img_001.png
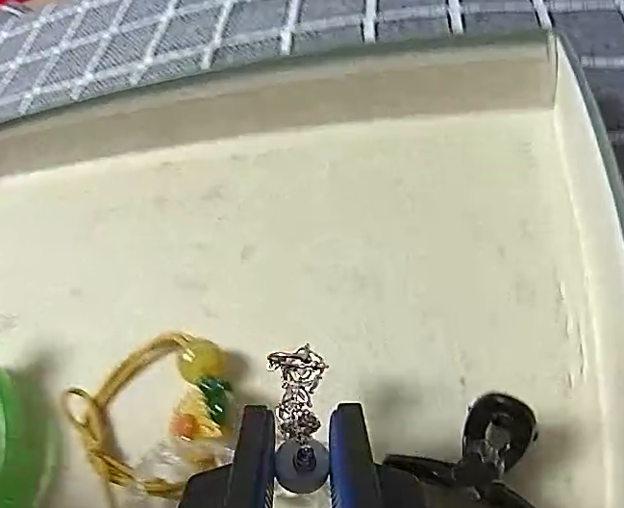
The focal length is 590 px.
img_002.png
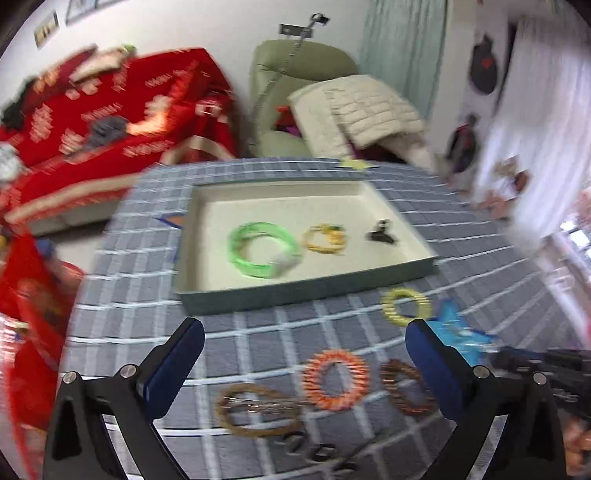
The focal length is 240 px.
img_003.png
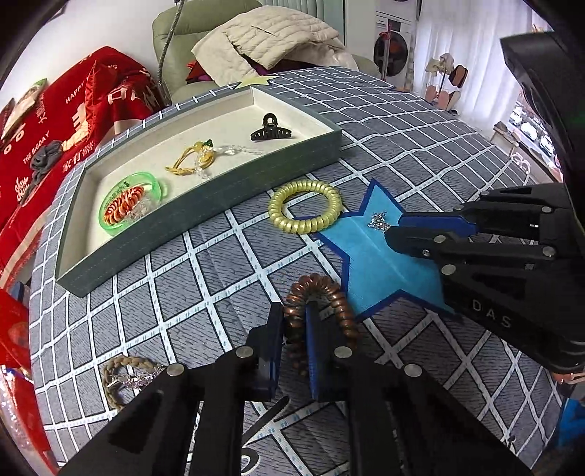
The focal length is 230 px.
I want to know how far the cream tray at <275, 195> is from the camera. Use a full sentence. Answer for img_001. The camera depth at the cream tray at <275, 195> is 20.7cm.
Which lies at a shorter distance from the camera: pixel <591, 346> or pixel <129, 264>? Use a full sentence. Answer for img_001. Weighing pixel <591, 346> against pixel <129, 264> for camera distance, the nearer is pixel <591, 346>.
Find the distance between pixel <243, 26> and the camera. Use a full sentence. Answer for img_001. Pixel <243, 26> is at a depth of 28.3cm.
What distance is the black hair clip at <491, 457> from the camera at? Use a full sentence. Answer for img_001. The camera's distance to the black hair clip at <491, 457> comes out to 12.0cm.
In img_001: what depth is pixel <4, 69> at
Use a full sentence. Along the camera's viewing axis, pixel <4, 69> is 34.7cm out.
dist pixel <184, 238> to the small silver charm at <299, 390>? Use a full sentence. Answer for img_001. From pixel <184, 238> to the small silver charm at <299, 390> it is 9.0cm.
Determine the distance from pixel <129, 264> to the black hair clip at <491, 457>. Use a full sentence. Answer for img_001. Measured point to point, pixel <129, 264> and the black hair clip at <491, 457> are 14.2cm apart.
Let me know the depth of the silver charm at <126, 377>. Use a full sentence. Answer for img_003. The photo places the silver charm at <126, 377> at a depth of 10.4cm.
